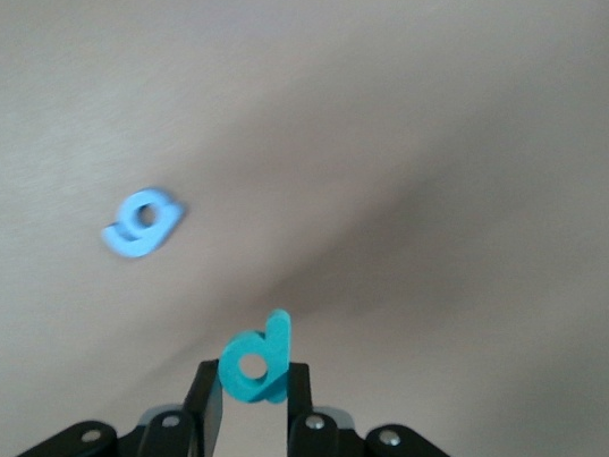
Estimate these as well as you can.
what depth is the spot at pixel column 127, row 182 at
(Unit: centimeters)
20 centimetres
what is distance of the spot at pixel column 532, row 47 to the camera
(Unit: centimeters)
22 centimetres
What is the distance between the camera and the spot at pixel column 586, row 150, in centimeters?
24 centimetres
Camera distance of the spot at pixel column 316, row 27, in centimeters?
21 centimetres
If you stretched a string from the spot at pixel column 316, row 27 straight to the spot at pixel column 455, row 33, how long would it be, in centimeters?
7 centimetres
Judging from the image, how far is the spot at pixel column 586, row 150 from the spot at pixel column 127, row 182, in centimeters?
24 centimetres
Judging from the image, how far is the spot at pixel column 532, row 47 from the spot at pixel column 416, row 318, in centimeters?
15 centimetres
What depth would a depth sensor at the camera report for the spot at pixel column 248, row 294, in centimeters?
22 centimetres
